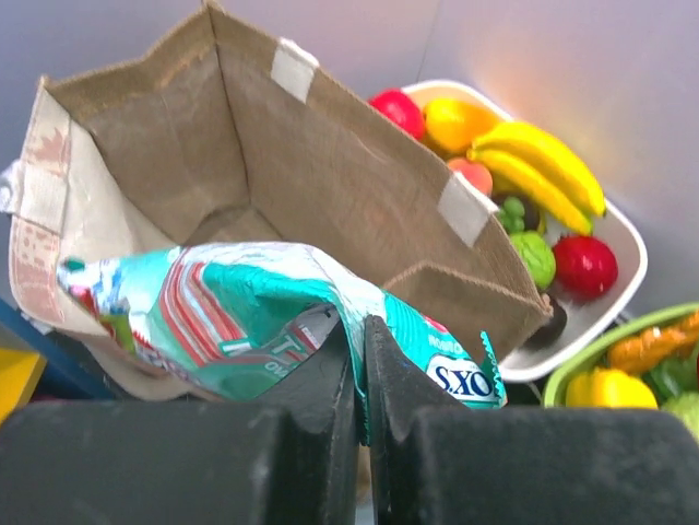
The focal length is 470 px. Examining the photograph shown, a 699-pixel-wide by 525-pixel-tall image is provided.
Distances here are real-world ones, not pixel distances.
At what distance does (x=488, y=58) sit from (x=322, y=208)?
305mm

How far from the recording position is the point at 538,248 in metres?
0.504

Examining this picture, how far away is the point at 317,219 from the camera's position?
0.473 metres

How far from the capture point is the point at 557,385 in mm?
411

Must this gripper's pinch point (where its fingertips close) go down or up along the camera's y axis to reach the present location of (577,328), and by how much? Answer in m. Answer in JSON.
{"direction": "down", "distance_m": 0.050}

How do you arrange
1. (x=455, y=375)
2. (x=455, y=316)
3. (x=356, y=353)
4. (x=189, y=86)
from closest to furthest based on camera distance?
(x=356, y=353) < (x=455, y=375) < (x=455, y=316) < (x=189, y=86)

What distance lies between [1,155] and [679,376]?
66.4cm

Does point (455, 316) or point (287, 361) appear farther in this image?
point (455, 316)

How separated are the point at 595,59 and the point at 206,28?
378 mm

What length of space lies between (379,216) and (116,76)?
21.1cm

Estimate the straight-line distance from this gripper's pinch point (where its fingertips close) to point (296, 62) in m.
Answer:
0.261

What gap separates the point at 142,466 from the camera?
0.032m

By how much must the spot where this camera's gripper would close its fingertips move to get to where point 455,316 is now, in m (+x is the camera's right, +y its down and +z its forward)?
(0.059, 0.013, 0.128)

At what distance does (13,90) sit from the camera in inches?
13.83

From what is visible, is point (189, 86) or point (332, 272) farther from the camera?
point (189, 86)

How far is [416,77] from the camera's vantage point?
0.676 m

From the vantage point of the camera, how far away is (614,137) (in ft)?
1.625

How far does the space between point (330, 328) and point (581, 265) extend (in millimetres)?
452

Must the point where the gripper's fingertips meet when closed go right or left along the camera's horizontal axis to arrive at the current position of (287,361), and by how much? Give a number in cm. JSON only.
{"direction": "left", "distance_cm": 2.4}

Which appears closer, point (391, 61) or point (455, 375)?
point (455, 375)

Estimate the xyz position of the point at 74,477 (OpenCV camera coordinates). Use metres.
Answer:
(-0.018, 0.014, 0.031)

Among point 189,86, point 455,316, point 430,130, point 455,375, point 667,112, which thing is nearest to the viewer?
point 455,375

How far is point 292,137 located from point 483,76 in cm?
31.4

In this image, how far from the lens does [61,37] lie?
0.346 metres

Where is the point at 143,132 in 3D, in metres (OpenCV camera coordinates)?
(-0.158, -0.100, 0.370)

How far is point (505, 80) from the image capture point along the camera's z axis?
1.865ft

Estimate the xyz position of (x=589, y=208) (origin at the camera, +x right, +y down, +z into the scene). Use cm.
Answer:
(26.8, -6.0, 51.3)
